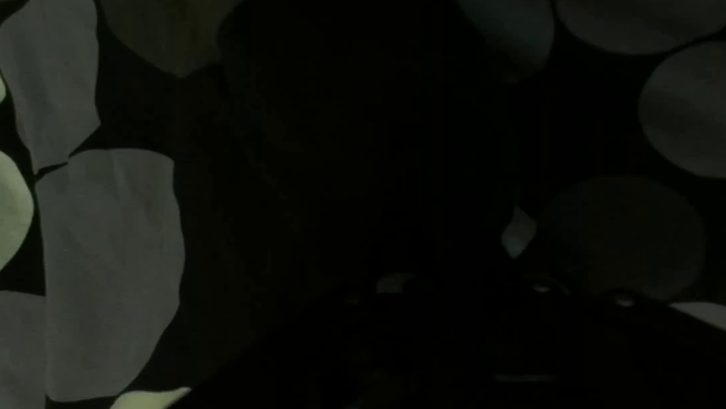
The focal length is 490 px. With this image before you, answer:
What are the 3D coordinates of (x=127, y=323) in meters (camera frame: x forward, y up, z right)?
(0.220, -0.054, -0.106)

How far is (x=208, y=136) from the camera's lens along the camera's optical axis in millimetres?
204

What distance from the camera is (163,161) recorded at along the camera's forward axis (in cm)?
21.3

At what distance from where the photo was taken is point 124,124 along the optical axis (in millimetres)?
222

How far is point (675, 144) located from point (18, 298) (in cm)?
31.0

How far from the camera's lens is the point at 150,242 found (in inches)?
8.49

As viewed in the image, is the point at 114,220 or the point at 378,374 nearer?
the point at 378,374

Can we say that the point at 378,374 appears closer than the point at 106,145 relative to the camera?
Yes

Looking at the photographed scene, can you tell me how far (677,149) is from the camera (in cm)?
15.6

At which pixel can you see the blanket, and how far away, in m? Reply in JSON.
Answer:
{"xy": [110, 272], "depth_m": 0.224}

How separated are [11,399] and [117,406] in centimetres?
9.4

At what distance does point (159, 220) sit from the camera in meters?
0.214

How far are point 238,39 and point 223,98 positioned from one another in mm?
29

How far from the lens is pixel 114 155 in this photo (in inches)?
8.85

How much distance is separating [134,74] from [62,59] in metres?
0.058

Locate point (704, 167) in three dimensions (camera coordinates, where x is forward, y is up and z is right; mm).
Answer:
(154, 12, 106)

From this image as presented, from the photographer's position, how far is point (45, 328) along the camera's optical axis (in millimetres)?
256
